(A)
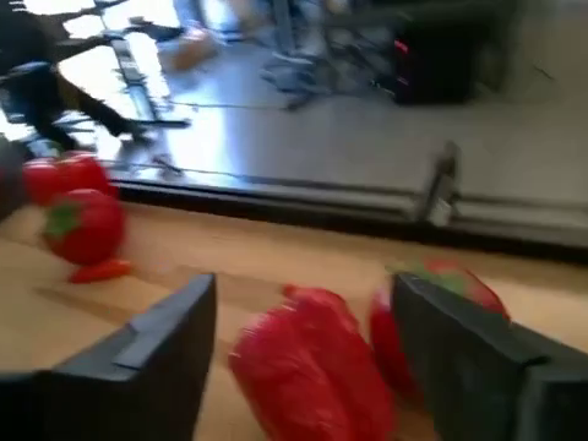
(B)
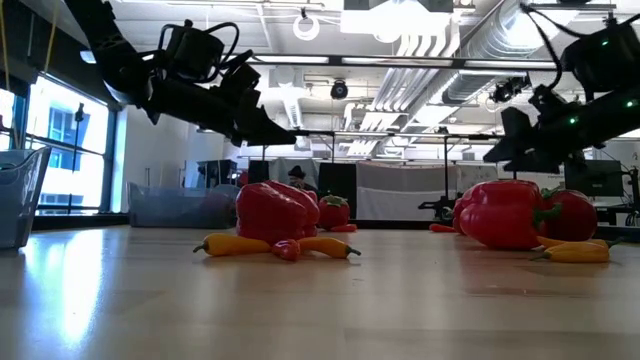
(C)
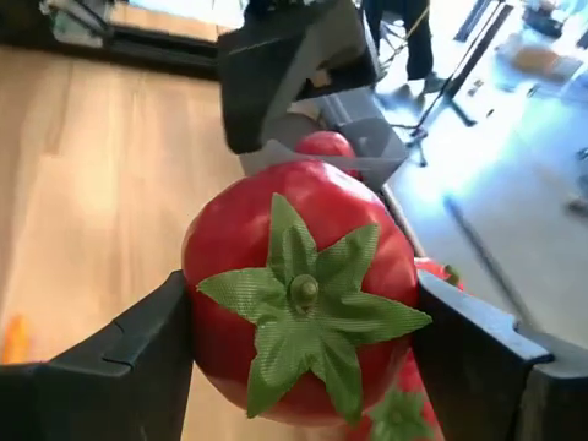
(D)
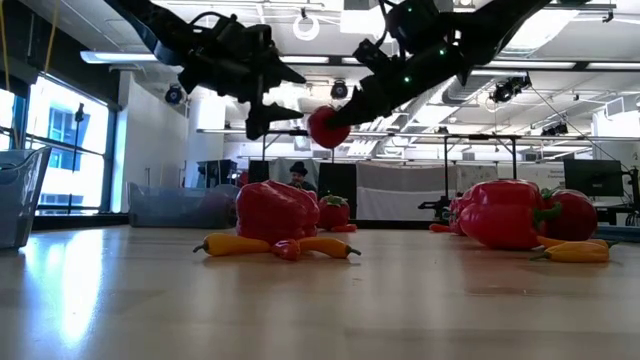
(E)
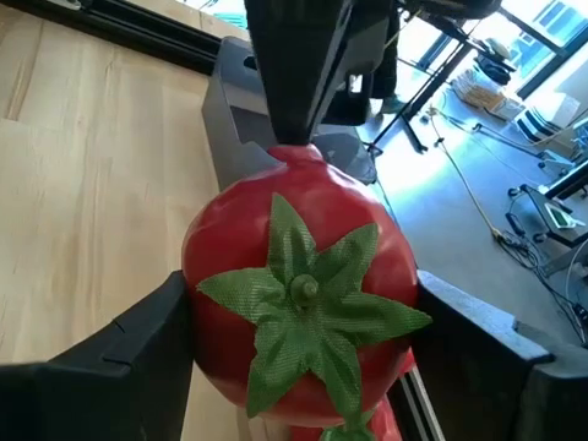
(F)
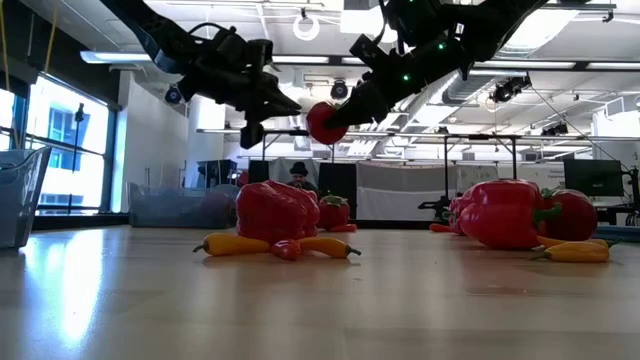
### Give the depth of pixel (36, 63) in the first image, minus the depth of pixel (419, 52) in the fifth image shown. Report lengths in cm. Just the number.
-179.4

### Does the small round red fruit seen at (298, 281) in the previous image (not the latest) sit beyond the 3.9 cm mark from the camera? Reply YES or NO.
YES

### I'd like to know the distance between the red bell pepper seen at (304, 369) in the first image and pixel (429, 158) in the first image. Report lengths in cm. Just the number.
207.4

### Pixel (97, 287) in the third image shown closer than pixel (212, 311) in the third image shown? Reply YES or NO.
NO

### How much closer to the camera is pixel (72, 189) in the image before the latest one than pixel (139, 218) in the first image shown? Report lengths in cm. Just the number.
10.8

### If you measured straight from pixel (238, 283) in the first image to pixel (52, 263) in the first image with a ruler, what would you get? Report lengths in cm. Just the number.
20.4

